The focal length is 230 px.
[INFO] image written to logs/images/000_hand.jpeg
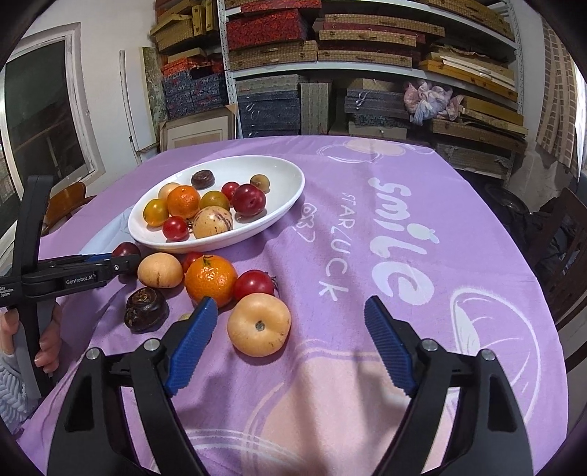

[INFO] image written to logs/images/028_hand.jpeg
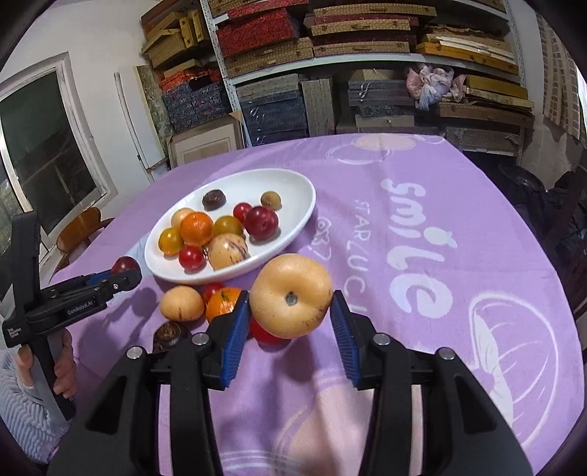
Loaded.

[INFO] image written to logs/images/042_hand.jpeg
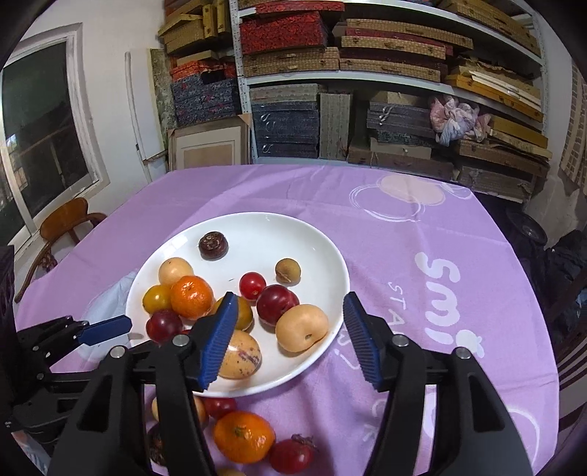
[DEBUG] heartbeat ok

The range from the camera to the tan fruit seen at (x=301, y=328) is 6.7 inches.
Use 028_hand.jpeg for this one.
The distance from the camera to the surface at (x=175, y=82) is 48.1 inches.
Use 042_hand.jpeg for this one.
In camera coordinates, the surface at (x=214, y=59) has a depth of 48.0 inches.
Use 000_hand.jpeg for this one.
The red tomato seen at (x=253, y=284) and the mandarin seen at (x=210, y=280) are 1.4 inches apart.
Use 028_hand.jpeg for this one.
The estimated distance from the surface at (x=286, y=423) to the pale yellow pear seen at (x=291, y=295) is 4.1 inches.
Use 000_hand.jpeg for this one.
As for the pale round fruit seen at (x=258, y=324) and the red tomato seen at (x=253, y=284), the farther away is the red tomato.
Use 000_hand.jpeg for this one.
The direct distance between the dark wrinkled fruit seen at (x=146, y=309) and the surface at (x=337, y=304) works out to 6.5 inches.
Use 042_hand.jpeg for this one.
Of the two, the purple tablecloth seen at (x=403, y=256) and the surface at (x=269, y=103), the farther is the surface at (x=269, y=103).
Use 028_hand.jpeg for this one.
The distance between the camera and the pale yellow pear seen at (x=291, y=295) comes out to 4.6 inches.
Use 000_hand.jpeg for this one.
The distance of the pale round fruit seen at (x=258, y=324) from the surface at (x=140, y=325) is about 4.4 inches.
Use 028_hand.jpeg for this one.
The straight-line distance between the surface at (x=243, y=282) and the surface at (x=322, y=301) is 5.7 inches.
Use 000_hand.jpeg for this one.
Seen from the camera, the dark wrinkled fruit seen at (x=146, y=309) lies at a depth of 6.3 inches.
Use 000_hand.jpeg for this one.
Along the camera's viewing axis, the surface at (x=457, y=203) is 11.5 inches out.
